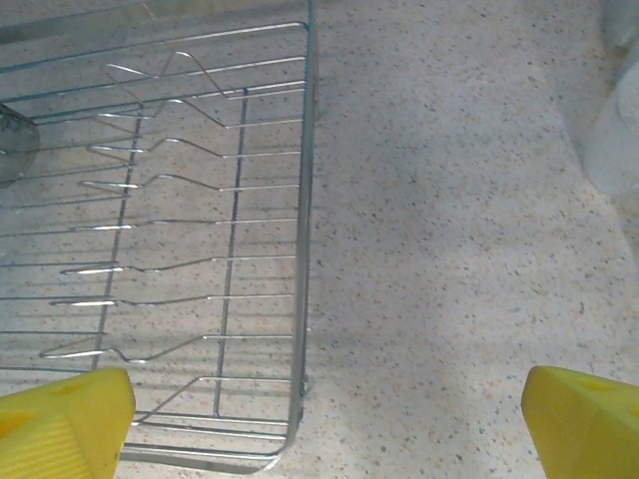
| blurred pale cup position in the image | (619, 140) |
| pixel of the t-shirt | t-shirt not visible |
